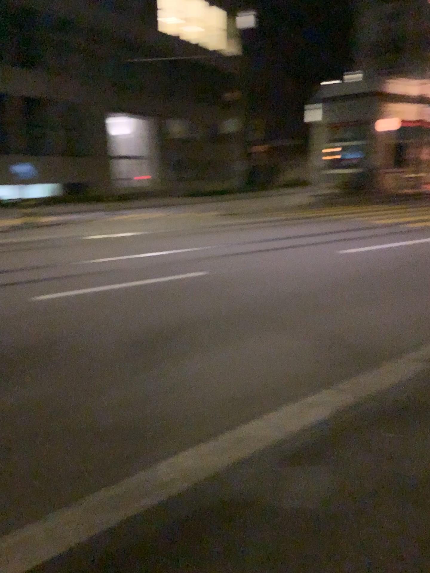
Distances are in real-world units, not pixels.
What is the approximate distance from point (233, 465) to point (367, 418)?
0.98 m

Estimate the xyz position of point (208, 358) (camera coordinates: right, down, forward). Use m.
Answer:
(-0.05, 0.73, 4.48)

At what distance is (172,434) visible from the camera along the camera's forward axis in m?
3.18

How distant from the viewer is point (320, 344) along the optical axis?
4625mm

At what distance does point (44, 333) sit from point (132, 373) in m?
1.32

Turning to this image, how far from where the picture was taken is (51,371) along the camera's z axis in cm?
417

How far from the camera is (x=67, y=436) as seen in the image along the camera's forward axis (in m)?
3.17

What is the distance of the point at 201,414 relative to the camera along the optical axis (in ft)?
11.3

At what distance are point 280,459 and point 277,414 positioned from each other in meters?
0.56

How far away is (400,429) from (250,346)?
1.92 meters

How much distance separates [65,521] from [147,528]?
16.5 inches

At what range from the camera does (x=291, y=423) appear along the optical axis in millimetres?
3102

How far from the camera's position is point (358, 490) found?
2.40m

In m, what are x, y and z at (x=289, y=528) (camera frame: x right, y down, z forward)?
(0.34, 1.12, 2.18)

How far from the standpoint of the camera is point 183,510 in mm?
2314

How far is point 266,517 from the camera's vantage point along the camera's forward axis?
225 cm

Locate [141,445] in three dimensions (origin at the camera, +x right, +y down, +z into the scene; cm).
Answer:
(-46, 105, 305)
